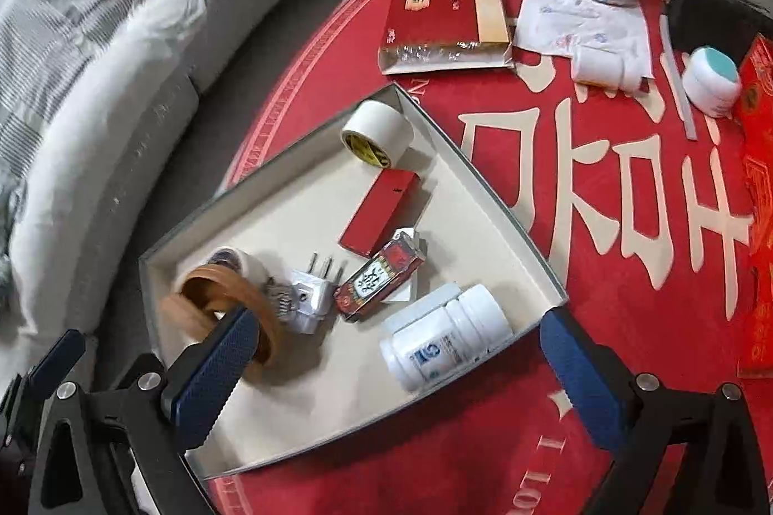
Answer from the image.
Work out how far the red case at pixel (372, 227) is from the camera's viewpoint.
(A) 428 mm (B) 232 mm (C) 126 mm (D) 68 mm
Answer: (B) 232 mm
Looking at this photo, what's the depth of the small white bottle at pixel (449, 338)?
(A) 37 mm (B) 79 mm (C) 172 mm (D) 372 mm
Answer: (C) 172 mm
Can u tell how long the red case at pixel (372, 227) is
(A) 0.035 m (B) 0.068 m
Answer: (B) 0.068 m
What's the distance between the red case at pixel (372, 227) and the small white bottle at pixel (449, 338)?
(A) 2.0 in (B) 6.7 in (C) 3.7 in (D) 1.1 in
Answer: (C) 3.7 in
